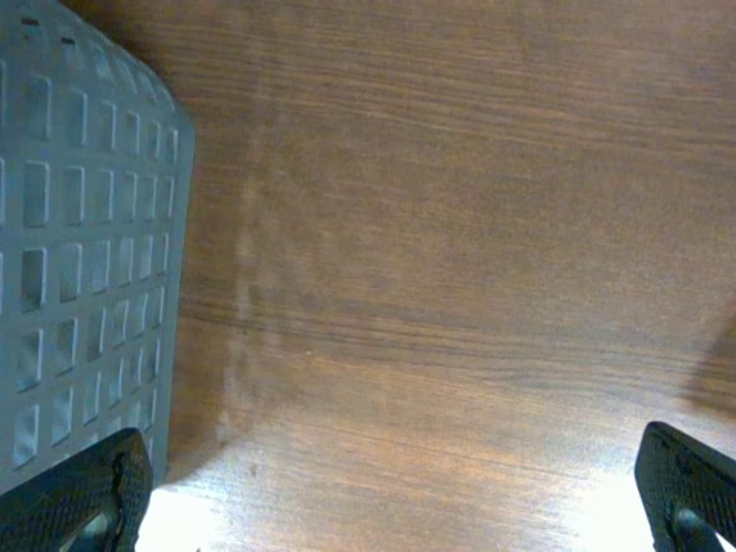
farthest of point <296, 299> and point <151, 247>: point <296, 299>
distance camera to point <545, 207>: 33.7 centimeters
point <296, 299> to point <561, 210> dist: 20.2 centimeters
3D distance between point <151, 247> and point <647, 207>: 32.7 centimeters
point <469, 221> depth (from camera): 34.8 centimeters
